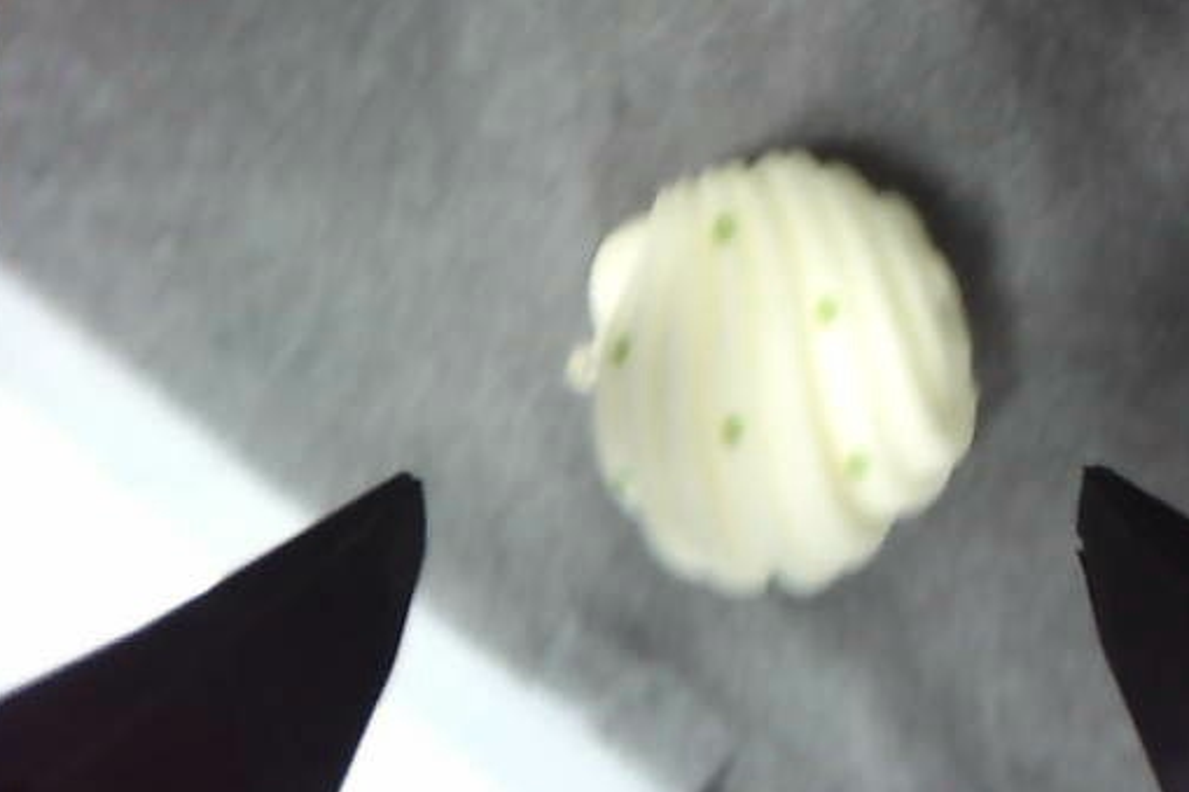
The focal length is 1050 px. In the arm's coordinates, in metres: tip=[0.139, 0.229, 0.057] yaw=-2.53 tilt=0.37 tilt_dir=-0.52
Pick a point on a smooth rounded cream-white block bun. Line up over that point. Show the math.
Smooth rounded cream-white block bun: pixel (774, 360)
Spot straight below the gripper: (772, 481)
Offset right in the image: about 0.000 m
Offset up in the image: about 0.016 m
Image right, in the arm's axes = (cos(yaw), sin(yaw)) = (cos(-2.53), sin(-2.53)) = (-0.819, -0.574)
Image up, in the arm's axes = (-sin(yaw), cos(yaw)) = (0.574, -0.819)
Move = offset right * image right + offset up * image up = 0.000 * (-0.819, -0.574) + 0.016 * (0.574, -0.819) = (0.009, -0.013) m
Goal = tip + move = (0.139, 0.229) + (0.009, -0.013) = (0.148, 0.216) m
Length of the move = sqrt(0.009^2 + (-0.013)^2) = 0.016 m
Lined up to begin with (within 0.02 m)? 0.016 < 0.02, so yes
